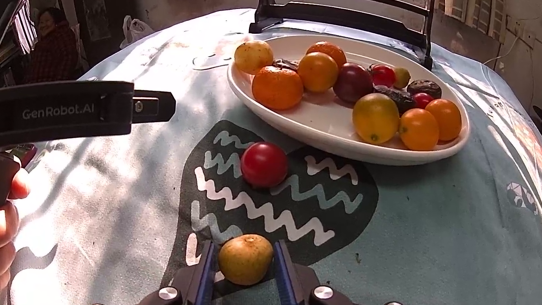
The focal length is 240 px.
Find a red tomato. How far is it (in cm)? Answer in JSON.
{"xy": [264, 164], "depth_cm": 15.1}
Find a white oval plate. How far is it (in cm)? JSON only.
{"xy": [312, 119], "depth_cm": 19.7}
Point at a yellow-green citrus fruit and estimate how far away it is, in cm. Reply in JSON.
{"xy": [246, 259], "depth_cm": 11.1}
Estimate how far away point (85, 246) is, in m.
0.143
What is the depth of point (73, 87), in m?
0.063
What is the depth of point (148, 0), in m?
1.122
